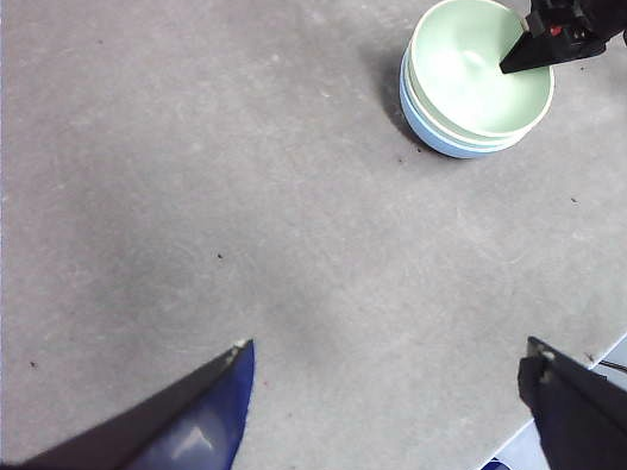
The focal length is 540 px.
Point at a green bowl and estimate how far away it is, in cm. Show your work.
Location: (464, 36)
Opposite edges: (438, 5), (513, 133)
Size in the image = √((513 - 438)² + (133 - 5)²) = 148 px
True size ≈ 13.7 cm
Depth = focal length · true size / size in the image = 540 · 13.7 / 148 = 50.0 cm
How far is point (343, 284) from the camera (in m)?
0.459
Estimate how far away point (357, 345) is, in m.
0.439
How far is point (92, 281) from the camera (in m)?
0.411
